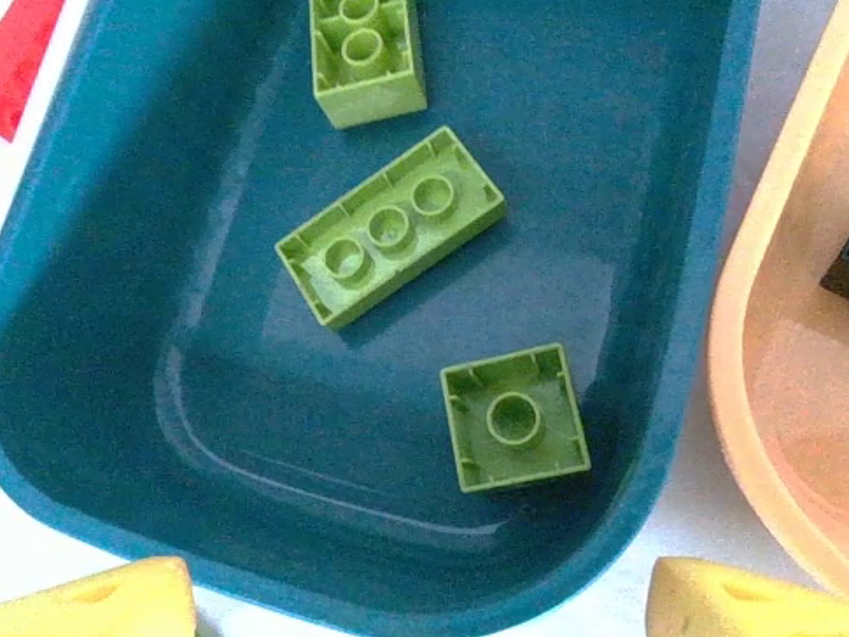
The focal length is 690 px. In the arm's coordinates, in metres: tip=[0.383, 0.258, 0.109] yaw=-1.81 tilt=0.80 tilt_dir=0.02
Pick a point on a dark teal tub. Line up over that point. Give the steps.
Dark teal tub: pixel (67, 343)
Spot straight below the gripper: (475, 583)
Gap right in the image ≈ -0.111 m
Gap up in the image ≈ 0.060 m
Image right, in the arm's axes = (cos(yaw), sin(yaw)) = (cos(-1.81), sin(-1.81)) = (-0.237, -0.972)
Image up, in the arm's axes = (-sin(yaw), cos(yaw)) = (0.972, -0.237)
Move = gap right × image right + gap up × image up = -0.111 × (-0.237, -0.972) + 0.060 × (0.972, -0.237) = (0.085, 0.094) m
New position = tip + move = (0.383, 0.258) + (0.085, 0.094) = (0.468, 0.352) m
Distance to move = √(0.085² + 0.094²) = 0.127 m
Lined up before the move (within 0.02 m)? 0.127 ≥ 0.02, so no
